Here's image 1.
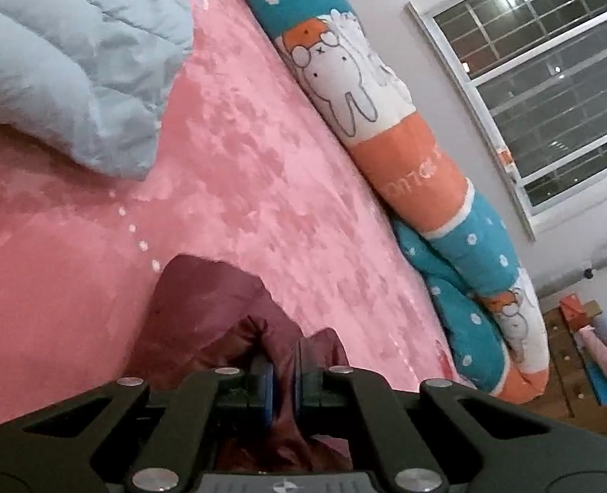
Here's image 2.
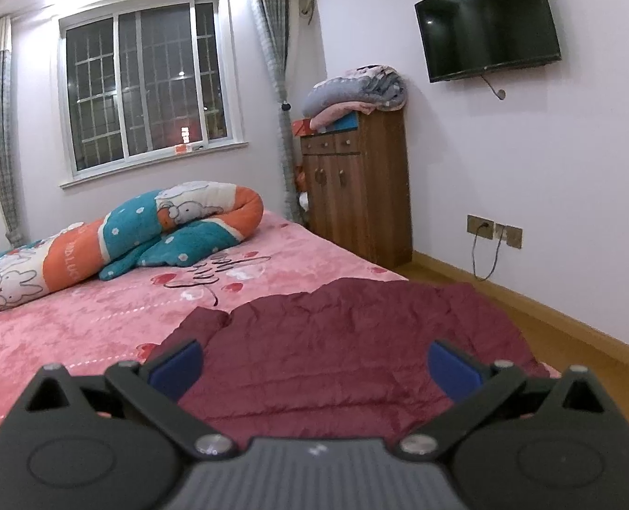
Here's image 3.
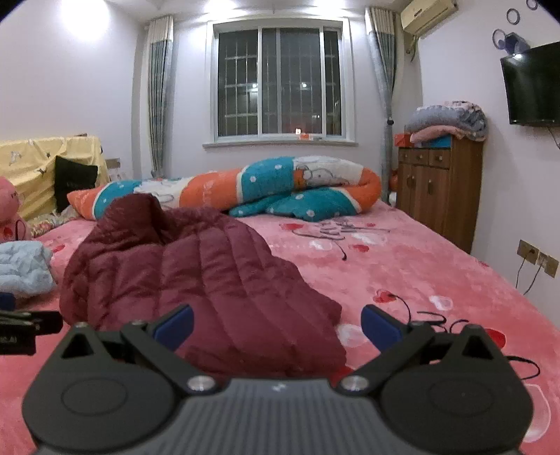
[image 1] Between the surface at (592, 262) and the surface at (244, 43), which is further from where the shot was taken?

surface at (592, 262)

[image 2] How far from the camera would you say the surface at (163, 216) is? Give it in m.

0.967

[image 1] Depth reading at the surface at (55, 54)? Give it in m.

0.158

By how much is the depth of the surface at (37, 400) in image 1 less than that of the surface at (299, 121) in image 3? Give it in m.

2.115

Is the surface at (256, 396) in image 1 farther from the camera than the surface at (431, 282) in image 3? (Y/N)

N

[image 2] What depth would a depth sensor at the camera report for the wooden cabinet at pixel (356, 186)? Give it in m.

1.790

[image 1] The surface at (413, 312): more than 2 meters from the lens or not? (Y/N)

N

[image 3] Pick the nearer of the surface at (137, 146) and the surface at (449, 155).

surface at (449, 155)

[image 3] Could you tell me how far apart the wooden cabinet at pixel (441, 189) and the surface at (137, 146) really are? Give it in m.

2.593

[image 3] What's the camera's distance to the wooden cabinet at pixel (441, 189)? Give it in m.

1.402

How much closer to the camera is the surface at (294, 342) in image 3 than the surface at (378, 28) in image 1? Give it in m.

1.806

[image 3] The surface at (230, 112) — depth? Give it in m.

2.276

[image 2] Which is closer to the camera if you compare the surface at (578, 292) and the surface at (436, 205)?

surface at (578, 292)

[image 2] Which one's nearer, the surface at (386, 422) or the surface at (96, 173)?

surface at (386, 422)

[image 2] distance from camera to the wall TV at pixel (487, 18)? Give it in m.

0.932

